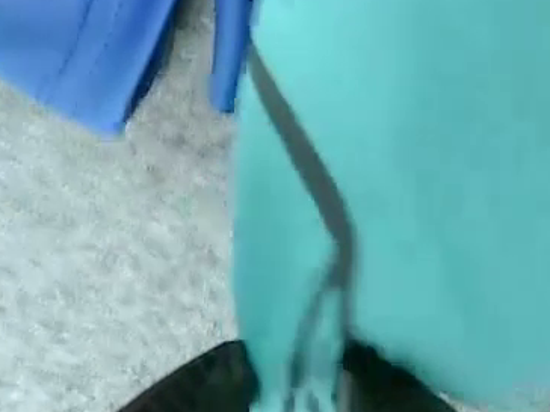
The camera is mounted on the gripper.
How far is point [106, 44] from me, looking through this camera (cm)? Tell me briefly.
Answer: Point [106, 44] sits 15.1 cm from the camera.
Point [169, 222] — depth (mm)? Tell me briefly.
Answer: Relative to the camera, point [169, 222] sits at a depth of 195 mm.
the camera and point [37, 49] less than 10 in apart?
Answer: Yep.
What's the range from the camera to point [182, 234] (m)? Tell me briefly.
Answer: Point [182, 234] is at a depth of 0.196 m.
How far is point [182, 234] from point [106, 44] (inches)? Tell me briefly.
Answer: The segment joining point [182, 234] and point [106, 44] has a length of 2.5 in.
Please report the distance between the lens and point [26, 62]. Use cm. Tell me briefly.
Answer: Looking through the camera, point [26, 62] is about 15.7 cm away.
